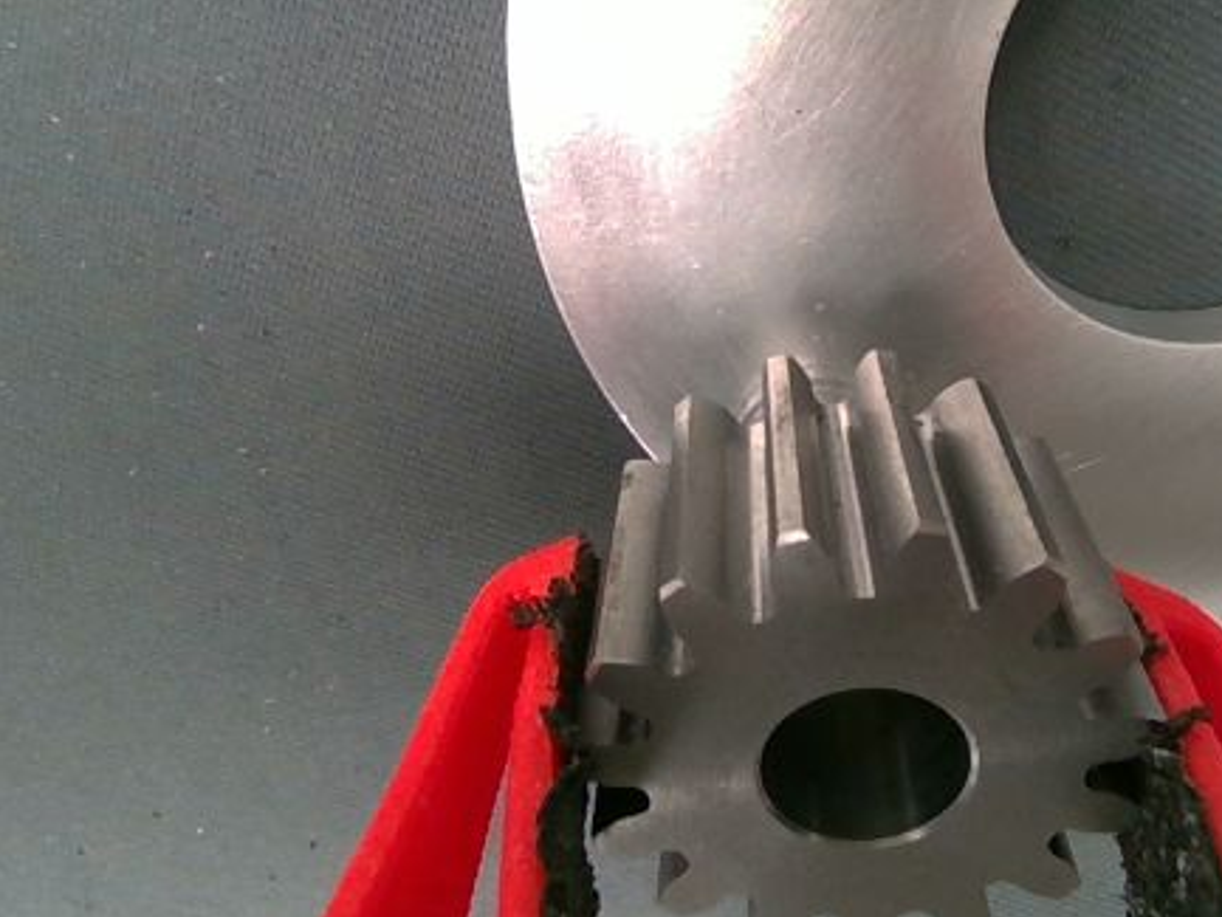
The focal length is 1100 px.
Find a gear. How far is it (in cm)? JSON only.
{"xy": [864, 672], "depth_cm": 7.2}
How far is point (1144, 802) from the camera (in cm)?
7.7
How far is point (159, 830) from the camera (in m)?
0.147
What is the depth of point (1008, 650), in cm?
7.2
